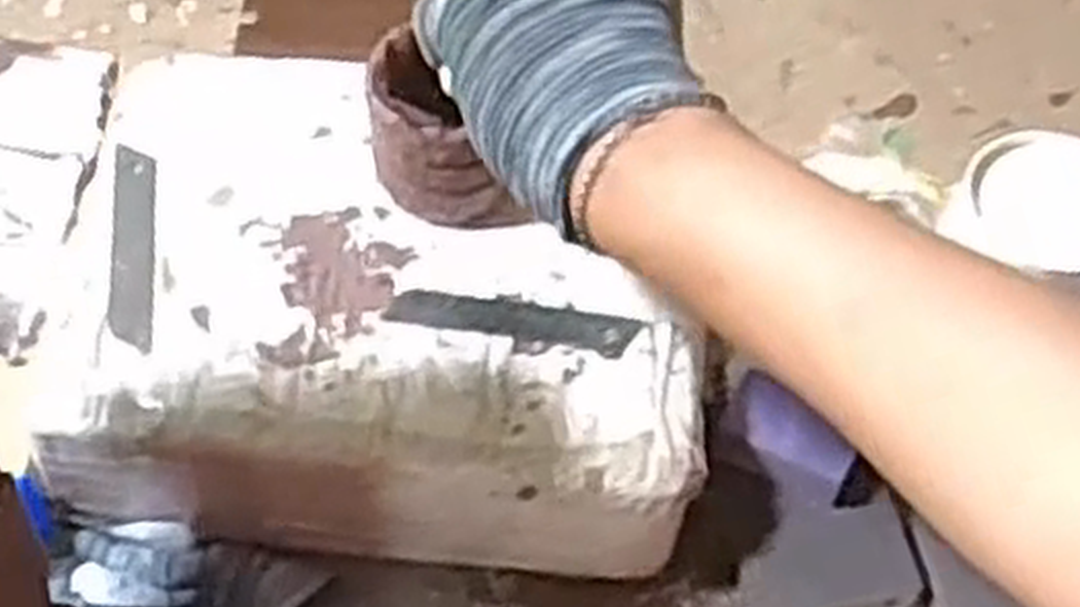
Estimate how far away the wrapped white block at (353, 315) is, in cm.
63.5
